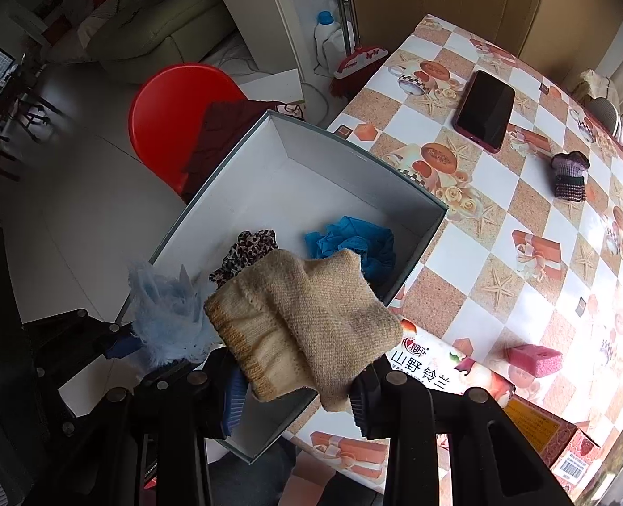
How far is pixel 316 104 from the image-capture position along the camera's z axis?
1.009 m

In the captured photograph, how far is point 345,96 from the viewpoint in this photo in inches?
34.21

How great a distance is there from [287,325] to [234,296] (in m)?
0.022

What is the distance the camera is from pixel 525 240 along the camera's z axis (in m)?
0.281

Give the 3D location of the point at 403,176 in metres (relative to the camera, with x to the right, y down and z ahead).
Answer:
(0.080, -0.066, 0.221)

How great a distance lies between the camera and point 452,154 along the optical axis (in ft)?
1.046

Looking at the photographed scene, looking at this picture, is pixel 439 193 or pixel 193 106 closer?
pixel 439 193

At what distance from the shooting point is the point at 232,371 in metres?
0.084

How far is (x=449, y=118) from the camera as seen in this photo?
32.8cm

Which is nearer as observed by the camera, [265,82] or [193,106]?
[193,106]

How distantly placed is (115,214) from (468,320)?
1447 millimetres

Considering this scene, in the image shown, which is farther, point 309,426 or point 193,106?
point 193,106

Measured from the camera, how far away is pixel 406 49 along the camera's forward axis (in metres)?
0.360

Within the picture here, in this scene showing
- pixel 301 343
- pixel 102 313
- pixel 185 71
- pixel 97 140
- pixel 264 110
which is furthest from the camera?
pixel 97 140

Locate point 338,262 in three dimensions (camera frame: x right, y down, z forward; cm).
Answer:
(1.1, 0.4, 10.8)

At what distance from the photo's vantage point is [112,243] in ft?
3.538

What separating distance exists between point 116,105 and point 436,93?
6.284 ft

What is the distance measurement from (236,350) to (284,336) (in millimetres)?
18

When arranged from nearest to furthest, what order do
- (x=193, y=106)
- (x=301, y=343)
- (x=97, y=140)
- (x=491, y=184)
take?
(x=301, y=343) < (x=491, y=184) < (x=193, y=106) < (x=97, y=140)

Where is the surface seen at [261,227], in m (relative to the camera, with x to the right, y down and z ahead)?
(-0.062, -0.032, 0.338)

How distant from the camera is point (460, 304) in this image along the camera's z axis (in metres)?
0.284

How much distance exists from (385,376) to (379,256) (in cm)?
20.8

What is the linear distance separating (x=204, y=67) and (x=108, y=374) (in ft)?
4.395
